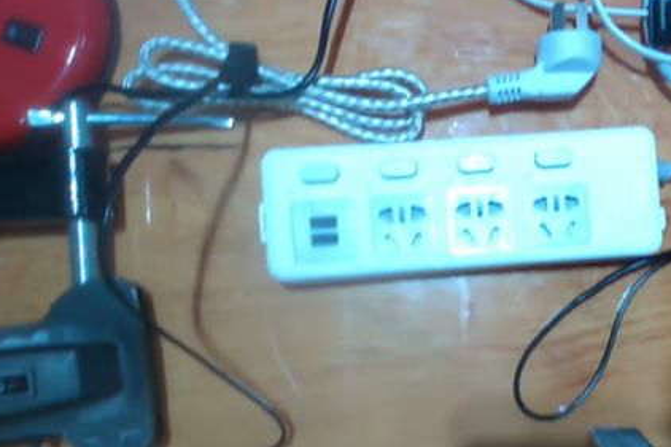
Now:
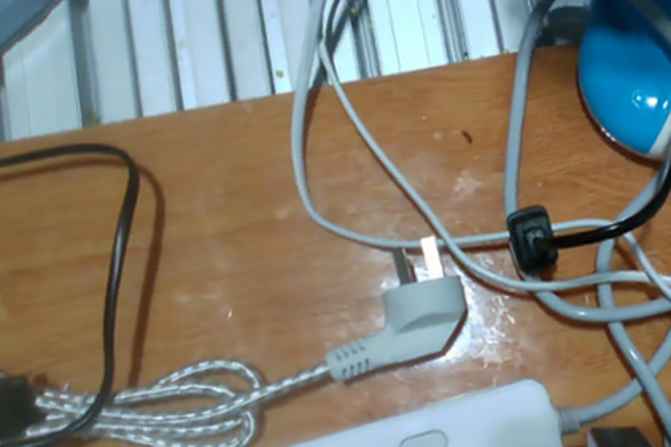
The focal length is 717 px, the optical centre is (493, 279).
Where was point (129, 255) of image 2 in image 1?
out of view
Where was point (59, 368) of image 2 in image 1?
[269, 54]
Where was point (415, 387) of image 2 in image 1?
[545, 126]
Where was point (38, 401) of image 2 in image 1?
[261, 69]
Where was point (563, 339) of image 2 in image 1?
[667, 113]
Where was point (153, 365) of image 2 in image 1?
[344, 65]
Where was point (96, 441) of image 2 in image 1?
[292, 116]
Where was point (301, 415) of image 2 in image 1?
[453, 130]
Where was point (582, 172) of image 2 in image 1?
out of view
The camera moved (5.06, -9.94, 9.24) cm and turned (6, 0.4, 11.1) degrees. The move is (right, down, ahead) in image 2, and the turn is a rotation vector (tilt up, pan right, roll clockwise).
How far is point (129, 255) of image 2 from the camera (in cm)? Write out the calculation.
Match in image 1: out of view, so can't triangulate
Depth ~ 34.2 cm
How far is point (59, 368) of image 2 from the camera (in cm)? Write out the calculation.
Match in image 1: (269, 54)
Lens distortion: small
With the camera's turn undone = (269, 54) rotated by (-6, -0.4, -11.1) degrees = (238, 180)
Disparity in y = 180 - 368 = -188 px
Pixels from centre = 180 - 279 = -99 px
Depth = (focal length * move down - pixels from centre * move ahead) / disparity = (717 * (-9.94) - (-99) * 9.24) / (-188) = (-7126.98 - (-914.76)) / (-188) = -6212.22 / (-188) = 33.0 cm
